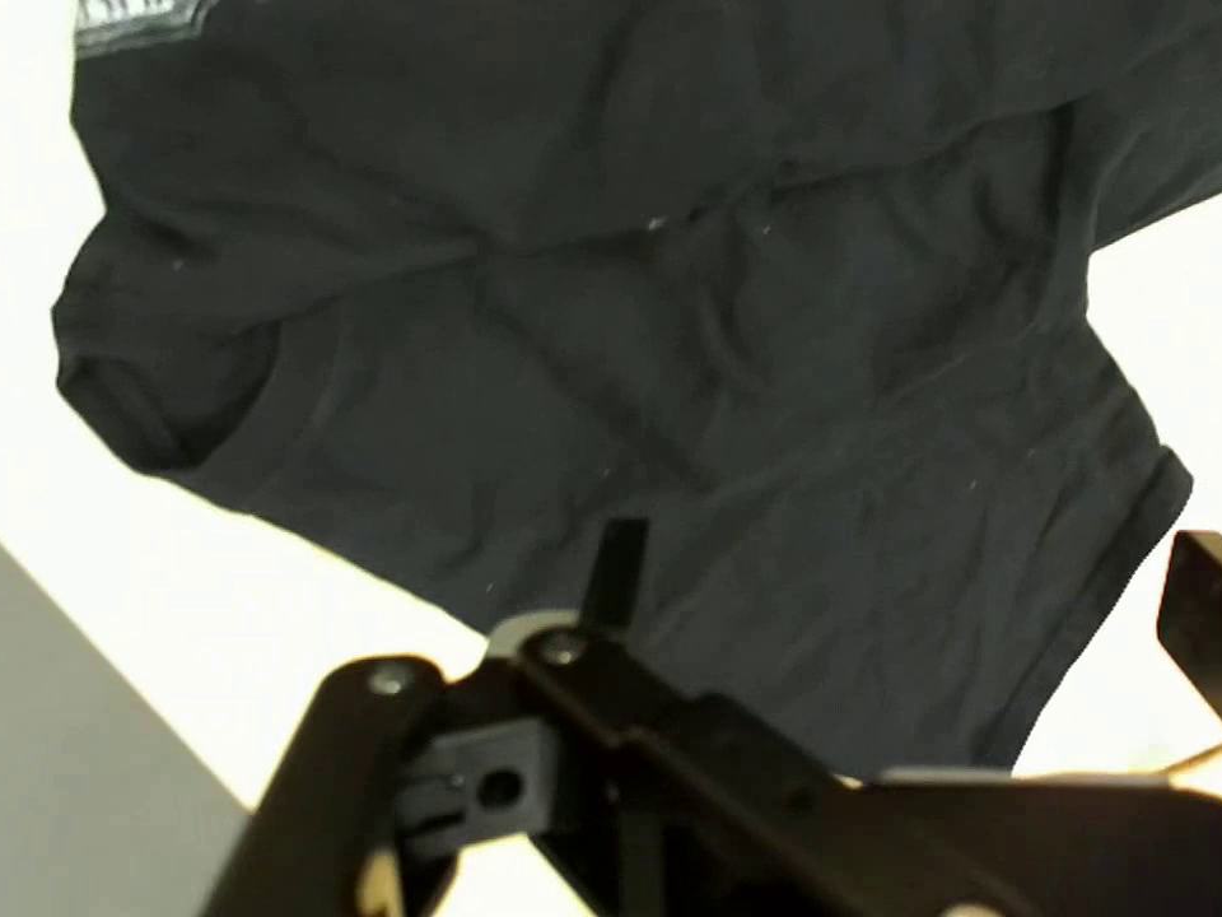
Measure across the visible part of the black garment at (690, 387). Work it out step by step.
True span ≈ 41.0 cm
Edges: (61, 387), (1129, 387)
Apparent span = 1129 − 61 = 1068 px
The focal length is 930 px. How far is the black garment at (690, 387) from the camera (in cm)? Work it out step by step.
Distance = focal length × true span / apparent span = 930 × 41.0 / 1068 = 35.7 cm
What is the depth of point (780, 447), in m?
0.371
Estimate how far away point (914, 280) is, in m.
0.348
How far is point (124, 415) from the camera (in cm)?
32.7
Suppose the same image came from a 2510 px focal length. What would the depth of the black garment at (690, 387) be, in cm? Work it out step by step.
Distance = focal length × true span / apparent span = 2510 × 41.0 / 1068 = 96.4 cm
